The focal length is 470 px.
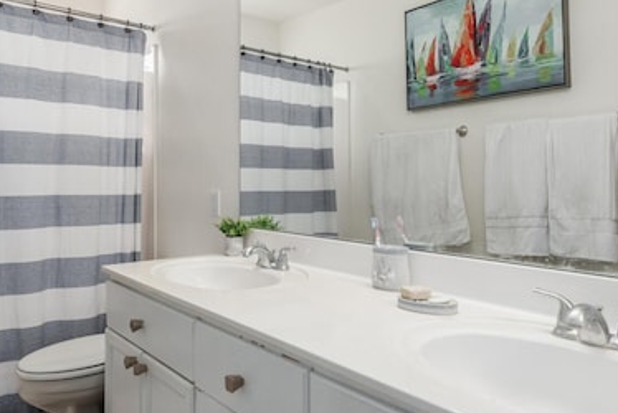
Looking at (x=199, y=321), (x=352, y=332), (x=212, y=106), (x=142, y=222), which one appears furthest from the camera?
(x=142, y=222)

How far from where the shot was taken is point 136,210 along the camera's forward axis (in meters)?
2.39

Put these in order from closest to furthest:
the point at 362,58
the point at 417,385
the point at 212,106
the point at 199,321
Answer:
the point at 417,385
the point at 199,321
the point at 362,58
the point at 212,106

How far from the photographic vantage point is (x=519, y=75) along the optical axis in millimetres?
1140

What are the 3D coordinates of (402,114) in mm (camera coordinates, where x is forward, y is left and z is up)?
(1392, -269, 272)

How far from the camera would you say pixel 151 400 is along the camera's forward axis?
54.3 inches

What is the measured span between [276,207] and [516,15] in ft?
3.43

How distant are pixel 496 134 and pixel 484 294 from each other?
39 centimetres

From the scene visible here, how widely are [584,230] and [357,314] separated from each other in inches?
20.4

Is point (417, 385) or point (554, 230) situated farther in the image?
point (554, 230)

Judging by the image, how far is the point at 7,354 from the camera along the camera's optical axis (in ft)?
6.83

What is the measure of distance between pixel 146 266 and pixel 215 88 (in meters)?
0.84

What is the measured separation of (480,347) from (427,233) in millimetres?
431

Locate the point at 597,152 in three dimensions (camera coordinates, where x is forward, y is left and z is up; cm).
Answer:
(103, -61, 12)

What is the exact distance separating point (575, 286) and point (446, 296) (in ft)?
0.99

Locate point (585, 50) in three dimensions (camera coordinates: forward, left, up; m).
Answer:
(1.04, -0.60, 0.34)

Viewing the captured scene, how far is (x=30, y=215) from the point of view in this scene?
210cm

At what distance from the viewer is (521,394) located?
95 centimetres

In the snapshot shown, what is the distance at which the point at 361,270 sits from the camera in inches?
59.4

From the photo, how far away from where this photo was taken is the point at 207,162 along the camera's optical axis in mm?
2104

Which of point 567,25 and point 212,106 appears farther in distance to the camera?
point 212,106

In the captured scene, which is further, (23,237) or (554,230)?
(23,237)

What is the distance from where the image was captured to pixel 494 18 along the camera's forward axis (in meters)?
1.17
